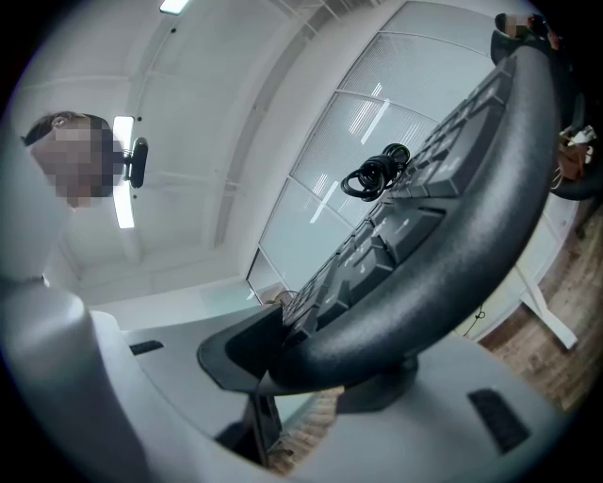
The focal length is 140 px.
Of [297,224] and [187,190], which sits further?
[187,190]

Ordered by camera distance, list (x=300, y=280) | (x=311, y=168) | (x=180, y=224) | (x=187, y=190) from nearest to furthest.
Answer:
(x=311, y=168) → (x=300, y=280) → (x=187, y=190) → (x=180, y=224)

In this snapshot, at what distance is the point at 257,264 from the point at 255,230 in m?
0.57

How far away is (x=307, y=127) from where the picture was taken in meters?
1.34

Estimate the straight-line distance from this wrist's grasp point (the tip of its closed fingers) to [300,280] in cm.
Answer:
156.0

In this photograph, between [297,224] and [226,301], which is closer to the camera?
[297,224]

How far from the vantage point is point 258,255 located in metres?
2.19

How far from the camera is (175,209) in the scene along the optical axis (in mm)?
1881

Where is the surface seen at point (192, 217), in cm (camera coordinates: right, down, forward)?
(-206.7, -39.1, 219.0)

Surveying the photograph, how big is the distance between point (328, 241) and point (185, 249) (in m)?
2.92

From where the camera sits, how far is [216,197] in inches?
84.38

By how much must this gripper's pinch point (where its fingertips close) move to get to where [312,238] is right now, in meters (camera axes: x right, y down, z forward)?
(0.069, -0.061, 1.348)

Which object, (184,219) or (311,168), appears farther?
(184,219)

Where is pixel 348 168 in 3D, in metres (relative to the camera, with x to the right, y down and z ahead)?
(0.364, -0.616, 1.150)

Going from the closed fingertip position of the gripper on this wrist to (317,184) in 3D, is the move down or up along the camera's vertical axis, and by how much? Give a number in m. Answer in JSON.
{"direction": "up", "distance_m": 0.597}

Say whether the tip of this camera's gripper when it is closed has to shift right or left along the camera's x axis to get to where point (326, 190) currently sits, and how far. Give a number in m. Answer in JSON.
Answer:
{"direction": "right", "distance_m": 0.198}

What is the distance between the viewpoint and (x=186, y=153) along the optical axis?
1489mm

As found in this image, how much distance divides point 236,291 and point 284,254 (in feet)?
4.31

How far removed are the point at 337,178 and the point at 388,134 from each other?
0.57 m

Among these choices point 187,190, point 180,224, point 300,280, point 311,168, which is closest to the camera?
point 311,168

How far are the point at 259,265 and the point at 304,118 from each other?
6.993 ft

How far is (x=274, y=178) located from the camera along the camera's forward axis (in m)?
1.73

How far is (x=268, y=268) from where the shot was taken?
2060 mm

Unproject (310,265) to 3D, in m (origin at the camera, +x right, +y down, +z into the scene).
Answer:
(0.044, 0.281, 1.495)

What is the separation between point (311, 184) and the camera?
1.42m

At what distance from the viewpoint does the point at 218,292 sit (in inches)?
83.13

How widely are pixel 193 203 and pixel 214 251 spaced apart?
3.718ft
